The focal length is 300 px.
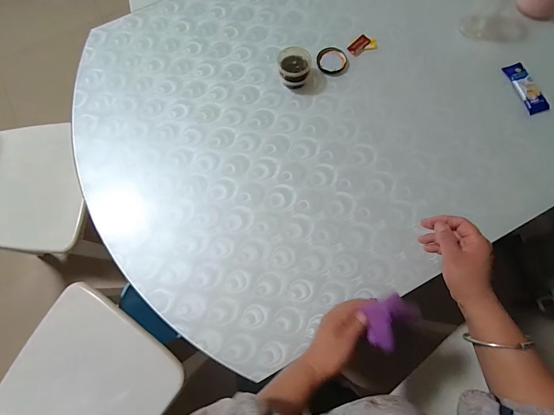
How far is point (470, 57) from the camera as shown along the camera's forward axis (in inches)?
25.95

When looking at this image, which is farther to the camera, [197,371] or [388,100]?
[197,371]

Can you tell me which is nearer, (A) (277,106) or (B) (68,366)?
(A) (277,106)

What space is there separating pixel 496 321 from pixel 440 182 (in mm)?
312

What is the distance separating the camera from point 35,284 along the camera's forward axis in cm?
134.0

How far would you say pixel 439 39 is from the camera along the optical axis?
677 mm

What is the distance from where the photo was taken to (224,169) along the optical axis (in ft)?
2.005

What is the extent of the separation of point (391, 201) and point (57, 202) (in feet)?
3.669

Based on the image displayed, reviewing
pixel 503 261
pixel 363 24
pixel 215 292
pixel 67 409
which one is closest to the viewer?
pixel 215 292

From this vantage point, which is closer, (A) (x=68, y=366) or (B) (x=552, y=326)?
(A) (x=68, y=366)

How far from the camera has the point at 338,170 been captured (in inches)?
23.83

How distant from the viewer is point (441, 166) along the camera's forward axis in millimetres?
609

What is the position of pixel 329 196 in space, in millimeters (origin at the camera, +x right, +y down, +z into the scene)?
(104, -22, 593)

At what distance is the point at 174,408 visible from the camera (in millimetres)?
789

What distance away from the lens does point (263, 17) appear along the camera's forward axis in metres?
0.710

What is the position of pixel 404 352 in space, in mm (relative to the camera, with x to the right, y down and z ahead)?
(476, 538, 1122)

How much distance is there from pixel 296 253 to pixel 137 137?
1.342 feet

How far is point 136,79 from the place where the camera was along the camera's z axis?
66.9 cm

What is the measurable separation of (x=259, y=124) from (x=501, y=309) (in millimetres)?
509

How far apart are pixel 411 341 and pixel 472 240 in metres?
0.871

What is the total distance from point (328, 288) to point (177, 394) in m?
0.556

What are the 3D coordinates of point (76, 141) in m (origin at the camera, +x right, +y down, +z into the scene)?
(-0.421, -0.139, 0.631)

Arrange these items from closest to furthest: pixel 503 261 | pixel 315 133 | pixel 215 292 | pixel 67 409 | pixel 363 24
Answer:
pixel 215 292
pixel 315 133
pixel 363 24
pixel 67 409
pixel 503 261
